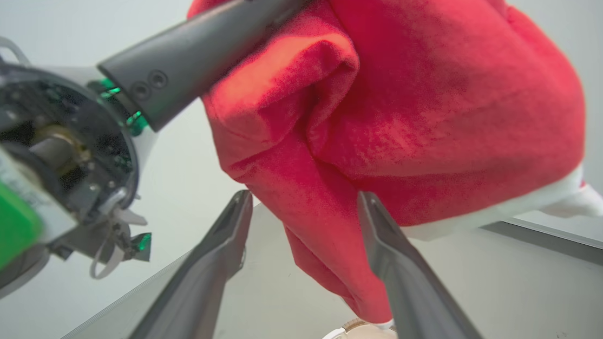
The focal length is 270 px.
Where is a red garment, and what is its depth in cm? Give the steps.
Location: (405, 99)
Edge pixels: (279, 218), (531, 22)
Size in pixels = √((531 - 279)² + (218 - 22)²) = 319 px
Real size ≈ 12.6 cm
Distance = focal length · real size / size in pixels = 270 · 12.6 / 319 = 10.7 cm
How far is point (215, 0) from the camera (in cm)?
10.5
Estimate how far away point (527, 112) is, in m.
0.085
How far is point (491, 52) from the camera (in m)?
0.083
